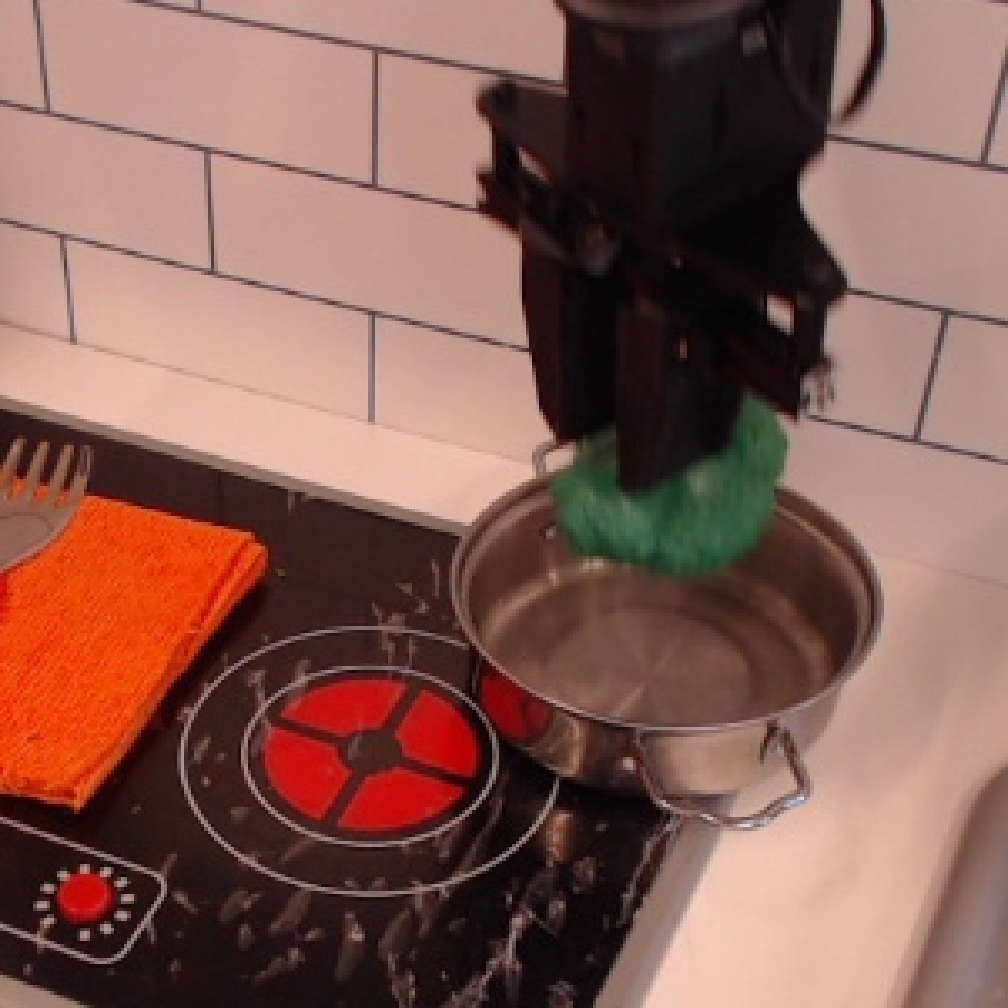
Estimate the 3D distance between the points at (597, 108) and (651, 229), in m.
0.03
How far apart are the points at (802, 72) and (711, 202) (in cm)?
2.9
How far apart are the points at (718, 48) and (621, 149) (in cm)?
2.5
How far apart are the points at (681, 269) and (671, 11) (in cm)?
6.5
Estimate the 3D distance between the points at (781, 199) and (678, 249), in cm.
2.5
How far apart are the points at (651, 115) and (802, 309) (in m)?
0.04
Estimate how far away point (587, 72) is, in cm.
38.6
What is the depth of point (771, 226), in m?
0.39
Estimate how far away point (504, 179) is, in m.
0.44
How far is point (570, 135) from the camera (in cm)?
40.0
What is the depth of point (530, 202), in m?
0.43
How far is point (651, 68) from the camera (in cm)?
37.0
